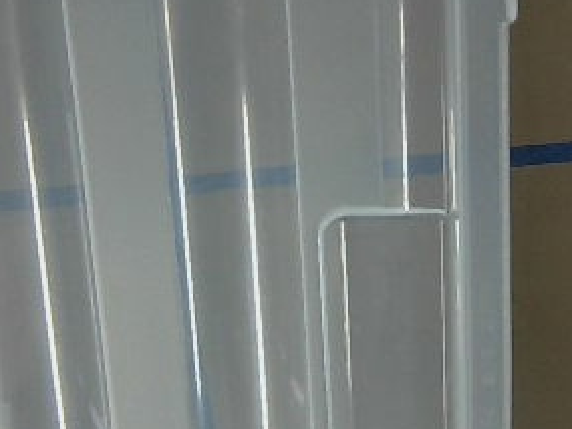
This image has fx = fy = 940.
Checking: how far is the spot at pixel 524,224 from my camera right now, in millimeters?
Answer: 448 millimeters
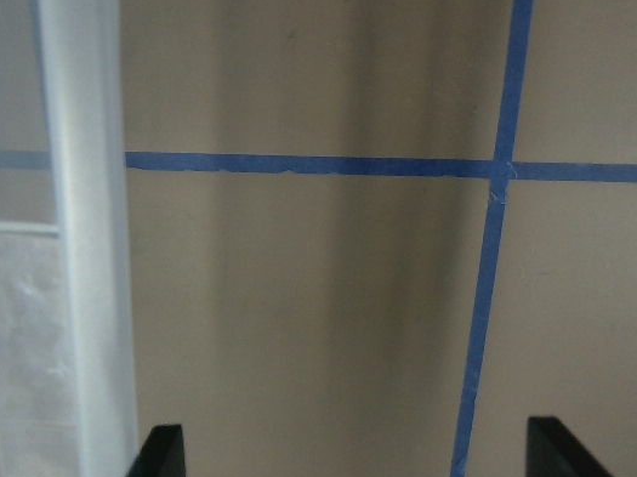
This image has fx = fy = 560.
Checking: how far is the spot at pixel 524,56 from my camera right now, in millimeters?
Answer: 287 millimeters
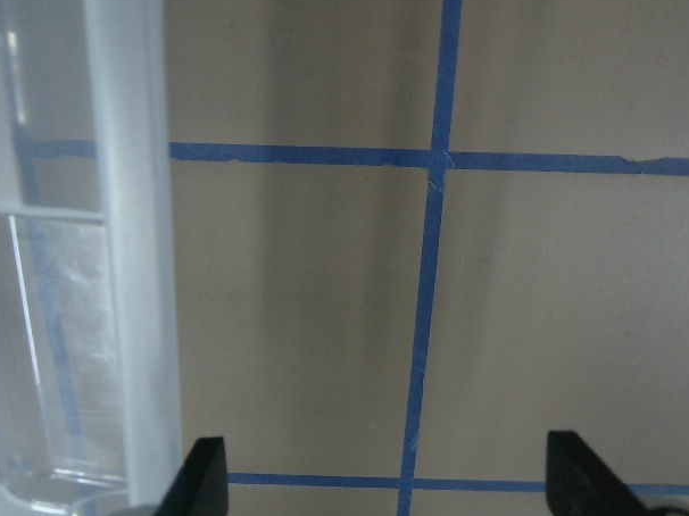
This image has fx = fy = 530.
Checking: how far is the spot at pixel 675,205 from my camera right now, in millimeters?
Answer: 308 millimeters
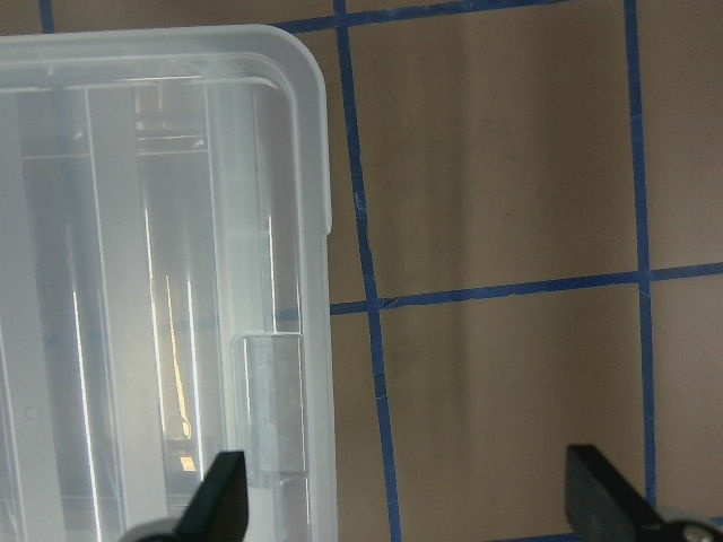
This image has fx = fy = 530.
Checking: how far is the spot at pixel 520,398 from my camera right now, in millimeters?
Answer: 471 millimeters
